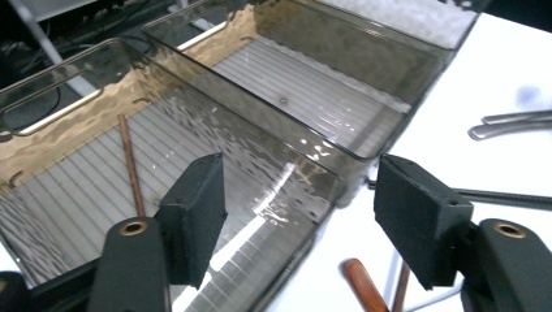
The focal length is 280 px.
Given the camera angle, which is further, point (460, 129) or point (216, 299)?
point (460, 129)

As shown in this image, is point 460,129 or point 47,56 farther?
point 47,56

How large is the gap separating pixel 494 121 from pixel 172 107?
352 millimetres

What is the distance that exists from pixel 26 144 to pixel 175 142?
129mm

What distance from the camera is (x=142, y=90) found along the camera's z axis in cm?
31.4

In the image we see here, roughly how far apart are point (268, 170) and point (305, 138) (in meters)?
0.046

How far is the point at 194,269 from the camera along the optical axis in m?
0.073

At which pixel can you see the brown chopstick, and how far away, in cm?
[132,161], 26.9 cm

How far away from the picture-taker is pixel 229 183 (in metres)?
0.261

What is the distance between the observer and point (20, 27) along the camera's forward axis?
1384mm

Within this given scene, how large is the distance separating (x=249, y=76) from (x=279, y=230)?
0.205m

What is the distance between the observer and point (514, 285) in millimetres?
50

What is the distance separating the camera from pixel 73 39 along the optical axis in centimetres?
149.6

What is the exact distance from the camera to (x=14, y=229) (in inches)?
6.90

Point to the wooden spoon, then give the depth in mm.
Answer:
[365, 287], 207 mm

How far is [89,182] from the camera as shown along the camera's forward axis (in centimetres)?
25.9

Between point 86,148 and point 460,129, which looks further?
point 460,129

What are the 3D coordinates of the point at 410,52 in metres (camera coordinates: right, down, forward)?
(0.134, -0.104, 0.280)

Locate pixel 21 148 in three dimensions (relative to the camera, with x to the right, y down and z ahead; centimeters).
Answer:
(-23.2, -0.7, 25.5)
